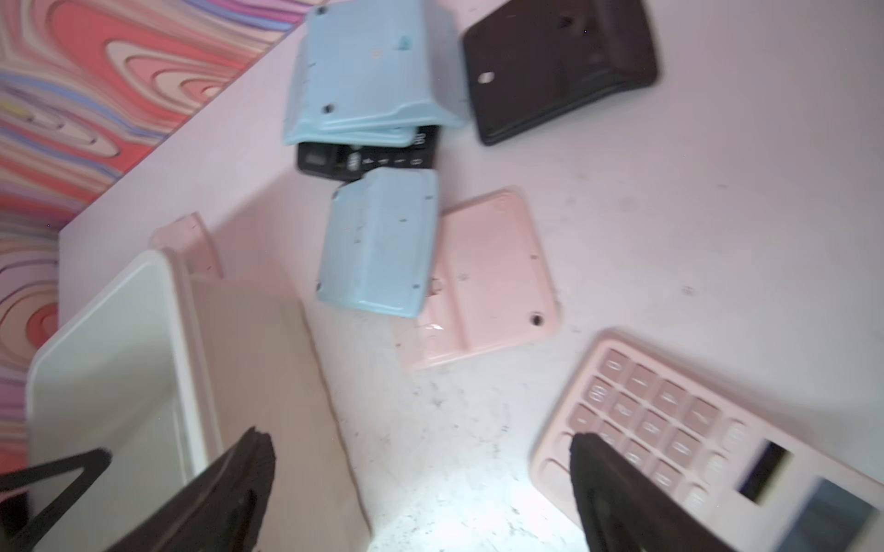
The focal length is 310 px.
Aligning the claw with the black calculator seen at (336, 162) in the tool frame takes 0.101 m to the left and 0.041 m up.
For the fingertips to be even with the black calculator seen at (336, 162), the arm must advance 0.287 m.
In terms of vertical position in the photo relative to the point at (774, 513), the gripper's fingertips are further up.
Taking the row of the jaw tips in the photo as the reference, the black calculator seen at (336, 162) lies above it.
